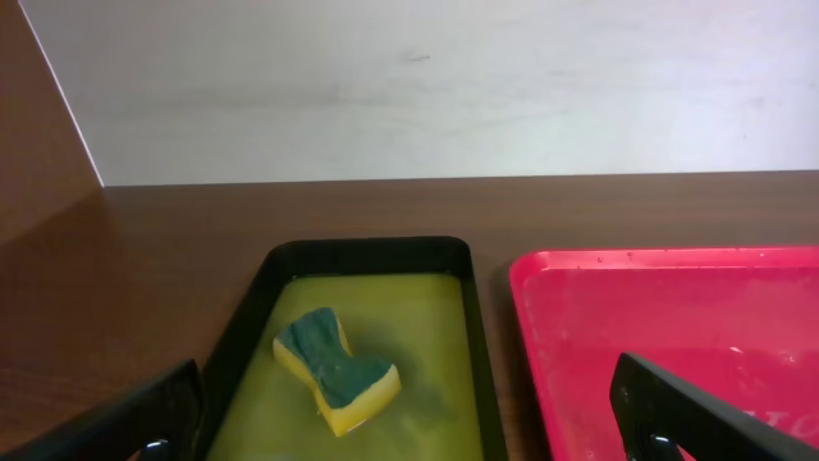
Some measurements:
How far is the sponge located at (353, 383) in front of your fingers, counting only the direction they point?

about 12.3 cm

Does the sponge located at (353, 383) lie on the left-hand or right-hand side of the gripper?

left

